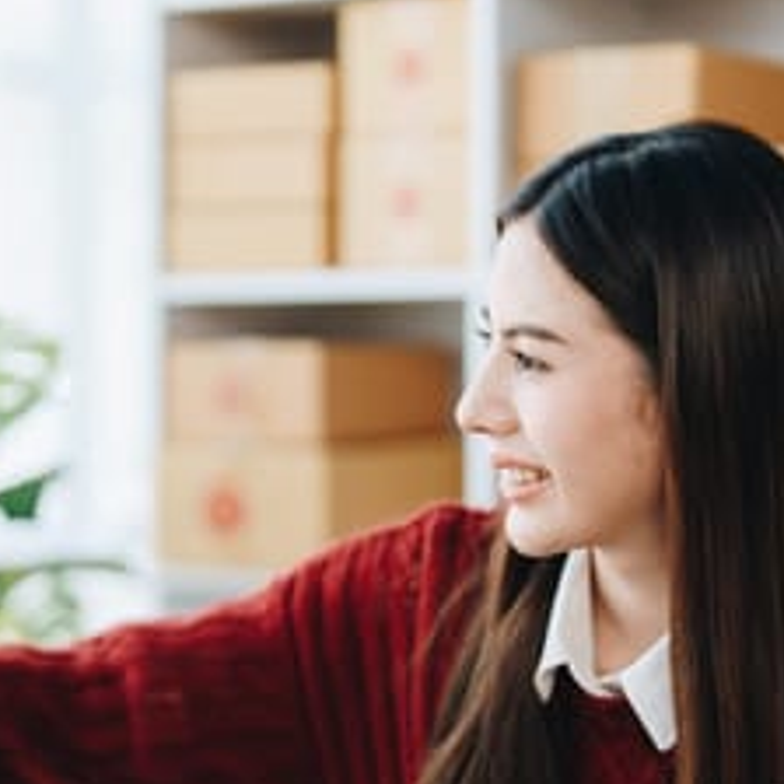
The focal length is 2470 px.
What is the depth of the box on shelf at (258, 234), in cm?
302.0
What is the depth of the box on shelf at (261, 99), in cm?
300.0
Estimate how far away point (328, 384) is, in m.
3.033
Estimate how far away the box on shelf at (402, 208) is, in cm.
292.0
